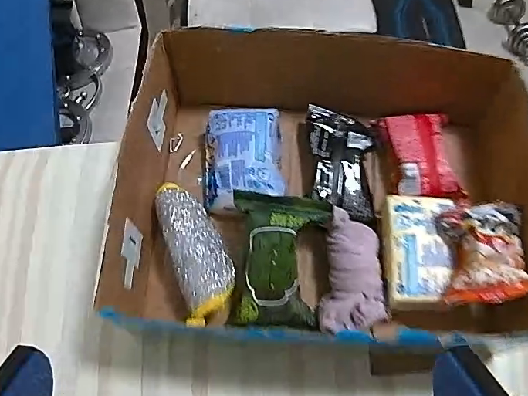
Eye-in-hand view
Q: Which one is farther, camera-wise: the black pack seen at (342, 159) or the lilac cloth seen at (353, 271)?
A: The black pack.
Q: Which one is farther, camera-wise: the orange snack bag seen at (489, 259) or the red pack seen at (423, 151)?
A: The red pack.
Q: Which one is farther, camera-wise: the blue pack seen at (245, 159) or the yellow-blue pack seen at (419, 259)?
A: The blue pack.
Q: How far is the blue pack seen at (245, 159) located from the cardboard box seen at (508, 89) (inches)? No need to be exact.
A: 10 in.
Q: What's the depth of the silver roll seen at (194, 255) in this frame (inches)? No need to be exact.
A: 15 in.
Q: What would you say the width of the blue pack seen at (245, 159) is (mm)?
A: 66 mm.
